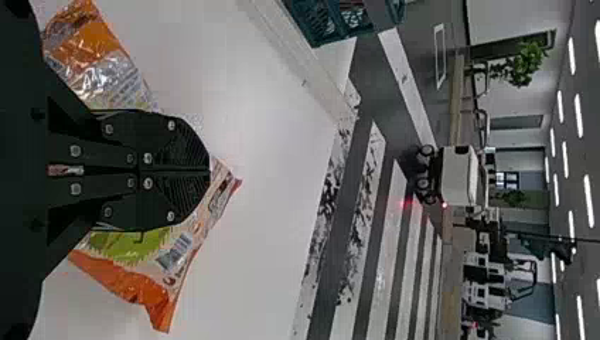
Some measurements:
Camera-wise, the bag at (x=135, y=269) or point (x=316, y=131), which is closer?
the bag at (x=135, y=269)

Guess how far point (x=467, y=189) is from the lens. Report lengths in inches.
151.1 in

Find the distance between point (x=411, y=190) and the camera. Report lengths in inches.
158.2 in

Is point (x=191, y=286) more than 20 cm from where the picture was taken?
yes

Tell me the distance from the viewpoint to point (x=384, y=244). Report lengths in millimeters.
3122 mm

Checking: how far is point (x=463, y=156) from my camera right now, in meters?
4.032 m

